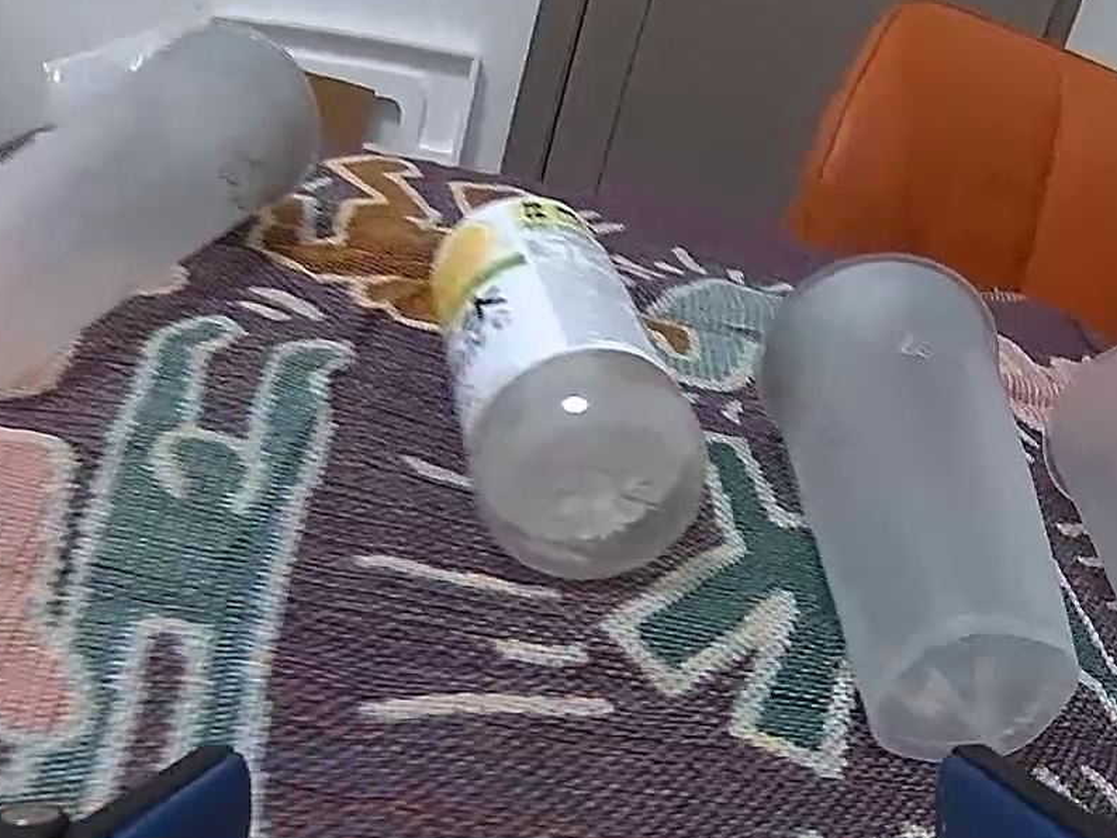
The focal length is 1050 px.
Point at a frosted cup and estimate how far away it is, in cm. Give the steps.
Position in the image: (878, 381)
Opposite edges: (813, 535), (1030, 479)
Size in the image = √((1030 - 813)² + (535 - 479)²) = 224 px
Real size ≈ 6.2 cm
Distance from the camera = focal length × real size / size in the image = 1050 × 6.2 / 224 = 29.1 cm
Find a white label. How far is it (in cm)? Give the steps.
Position in the image: (526, 286)
Opposite edges: (442, 331), (616, 272)
Size in the image = √((616 - 442)² + (331 - 272)²) = 184 px
Real size ≈ 5.2 cm
Distance from the camera = focal length × real size / size in the image = 1050 × 5.2 / 184 = 29.7 cm
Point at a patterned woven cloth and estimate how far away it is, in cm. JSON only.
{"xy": [542, 806], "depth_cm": 21.4}
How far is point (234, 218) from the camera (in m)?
0.37
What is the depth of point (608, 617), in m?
0.27
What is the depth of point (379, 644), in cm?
24.2
